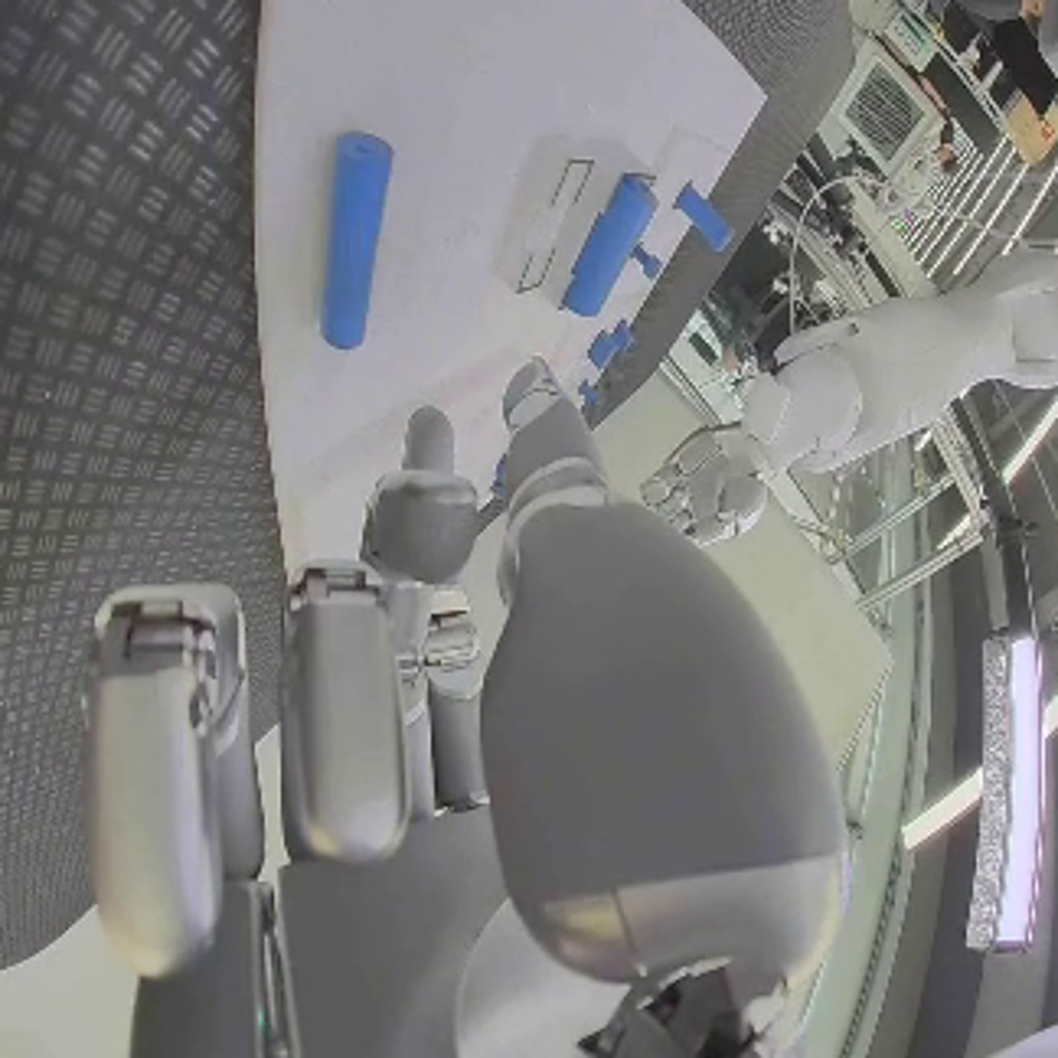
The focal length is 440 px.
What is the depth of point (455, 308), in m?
0.186
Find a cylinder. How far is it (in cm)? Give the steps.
Location: (354, 240)
Endpoints: (338, 347), (365, 134)
Apparent span = sqrt((365 - 338)**2 + (347 - 134)**2) = 215 px
Real span ~ 5.1 cm
Depth = focal length * real span / apparent span = 440 * 5.1 / 215 = 10.4 cm
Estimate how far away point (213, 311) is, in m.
0.100
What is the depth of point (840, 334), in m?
0.348
